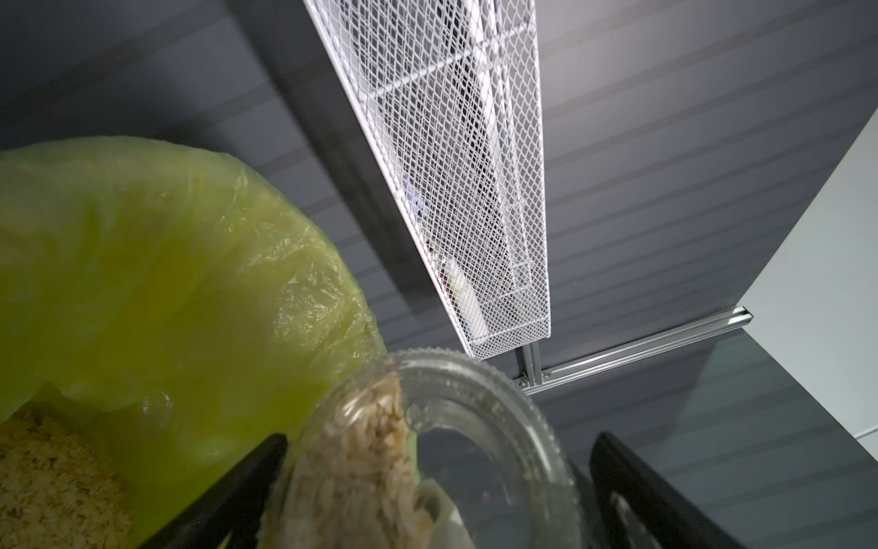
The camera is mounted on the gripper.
Horizontally, the yellow-green bag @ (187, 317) is offset from the gripper to the left.
By my estimate, the yellow-green bag is 19.1 cm from the camera.
